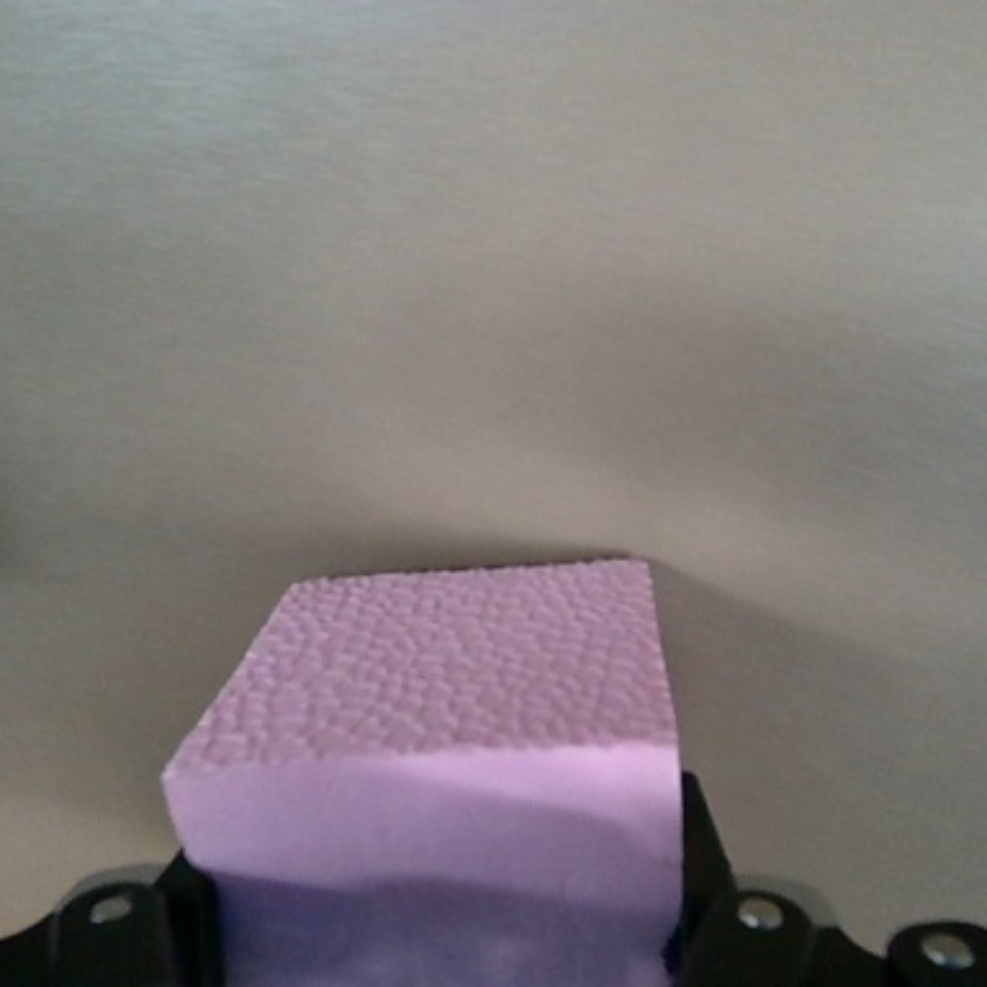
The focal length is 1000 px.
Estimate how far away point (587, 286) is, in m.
0.160
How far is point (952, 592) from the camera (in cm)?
16.7
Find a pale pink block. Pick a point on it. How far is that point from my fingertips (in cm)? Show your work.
Where the fingertips would meet: at (469, 847), depth ≈ 16.4 cm
Pale pink block: at (425, 792), depth ≈ 11.5 cm
Forward = object depth - fingertip depth = 11.5 - 16.4 = -4.9 cm
Right of the fingertips ≈ -0.2 cm
Down from the fingertips ≈ -2.5 cm
Distance = √(forward² + right² + down²) = √((-4.9)² + (-0.2)² + (-2.5)²) = 5.5 cm
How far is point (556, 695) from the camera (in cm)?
12.5
